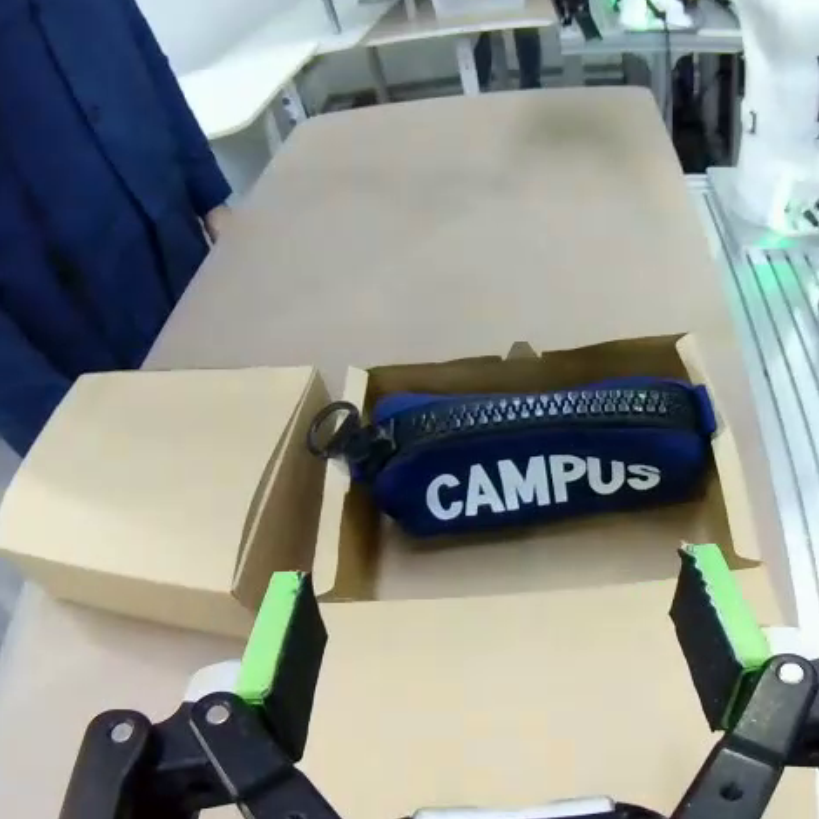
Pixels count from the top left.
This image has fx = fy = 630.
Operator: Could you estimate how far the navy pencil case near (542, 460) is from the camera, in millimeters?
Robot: about 375 millimeters
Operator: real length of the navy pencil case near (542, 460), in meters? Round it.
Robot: about 0.21 meters
